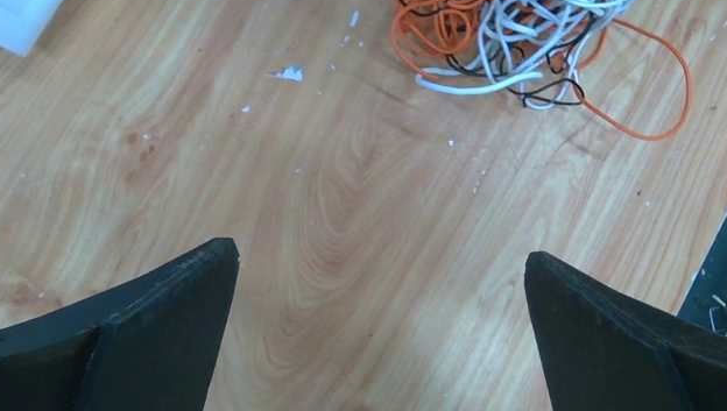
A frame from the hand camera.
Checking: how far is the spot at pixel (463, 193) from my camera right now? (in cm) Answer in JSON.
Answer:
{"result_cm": 24.7}
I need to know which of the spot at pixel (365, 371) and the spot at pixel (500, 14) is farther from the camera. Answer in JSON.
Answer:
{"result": "spot at pixel (365, 371)"}
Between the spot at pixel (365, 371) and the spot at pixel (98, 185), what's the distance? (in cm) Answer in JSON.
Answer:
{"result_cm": 15.9}
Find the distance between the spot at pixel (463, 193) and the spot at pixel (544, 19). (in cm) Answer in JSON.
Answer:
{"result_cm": 8.8}
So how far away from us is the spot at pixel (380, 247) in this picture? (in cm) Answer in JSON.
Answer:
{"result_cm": 24.7}
